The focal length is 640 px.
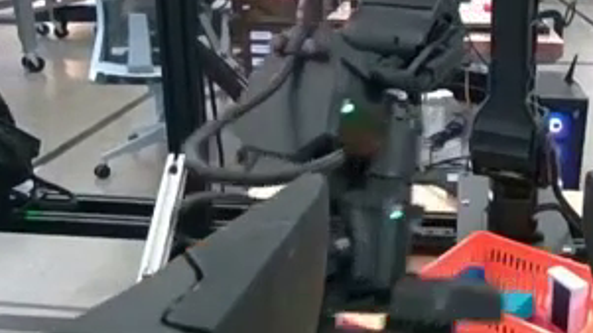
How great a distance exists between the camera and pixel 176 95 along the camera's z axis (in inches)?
27.69

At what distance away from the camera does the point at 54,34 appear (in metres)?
5.603

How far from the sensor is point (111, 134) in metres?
3.564

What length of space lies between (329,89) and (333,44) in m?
0.032

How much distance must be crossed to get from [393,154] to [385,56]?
5.9cm

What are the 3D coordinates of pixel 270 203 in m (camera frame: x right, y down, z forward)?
(-0.003, 0.005, 0.092)

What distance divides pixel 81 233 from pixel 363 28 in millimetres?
537

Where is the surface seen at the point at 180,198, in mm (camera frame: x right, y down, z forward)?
(-119, 31, 717)

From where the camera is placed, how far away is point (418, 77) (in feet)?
1.218

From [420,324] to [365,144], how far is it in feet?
0.327

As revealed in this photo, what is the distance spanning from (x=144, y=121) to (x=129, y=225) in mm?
3015

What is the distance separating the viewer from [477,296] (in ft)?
1.047

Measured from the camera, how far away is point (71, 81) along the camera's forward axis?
4.646 m

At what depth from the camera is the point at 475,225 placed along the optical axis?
2.346 feet

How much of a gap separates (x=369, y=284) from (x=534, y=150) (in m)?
0.330

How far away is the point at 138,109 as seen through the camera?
3.904 metres

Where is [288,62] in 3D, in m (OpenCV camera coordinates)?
(-0.004, -0.061, 0.374)

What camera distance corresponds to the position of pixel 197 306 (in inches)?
2.63
